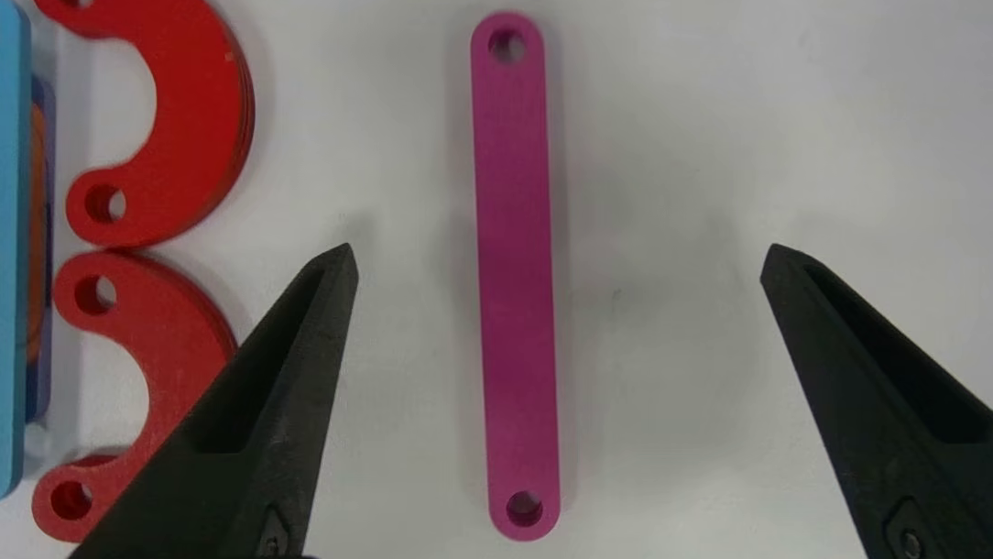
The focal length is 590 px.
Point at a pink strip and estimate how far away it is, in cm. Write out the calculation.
Pixel: (506, 40)
Endpoints: (506, 13), (525, 539)
Size in pixels = √((525 - 506)² + (539 - 13)²) = 526 px
Physical size ≈ 12.9 cm
Depth = focal length · physical size / size in pixels = 590 · 12.9 / 526 = 14.5 cm
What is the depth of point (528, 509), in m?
0.151
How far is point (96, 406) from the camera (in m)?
0.150
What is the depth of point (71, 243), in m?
0.148
